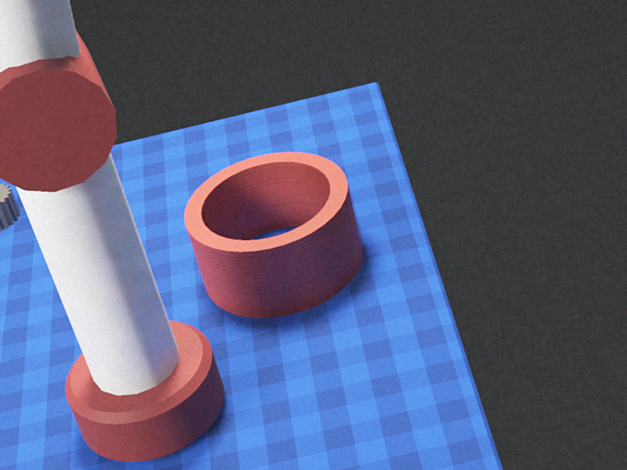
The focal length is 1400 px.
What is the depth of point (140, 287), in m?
0.682
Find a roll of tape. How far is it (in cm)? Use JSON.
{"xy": [286, 258], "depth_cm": 76.8}
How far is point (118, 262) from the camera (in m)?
0.667
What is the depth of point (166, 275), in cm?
84.5
